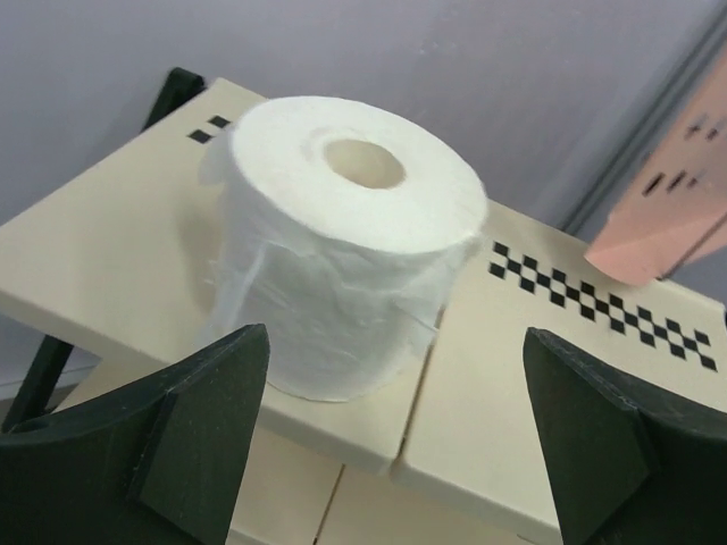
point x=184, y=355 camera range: 24 cm
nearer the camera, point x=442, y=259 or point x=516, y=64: Point x=442, y=259
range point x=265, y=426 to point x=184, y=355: 5 cm
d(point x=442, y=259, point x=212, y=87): 30 cm
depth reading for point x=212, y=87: 40 cm
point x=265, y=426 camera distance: 24 cm
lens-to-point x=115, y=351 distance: 24 cm
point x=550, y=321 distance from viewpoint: 33 cm
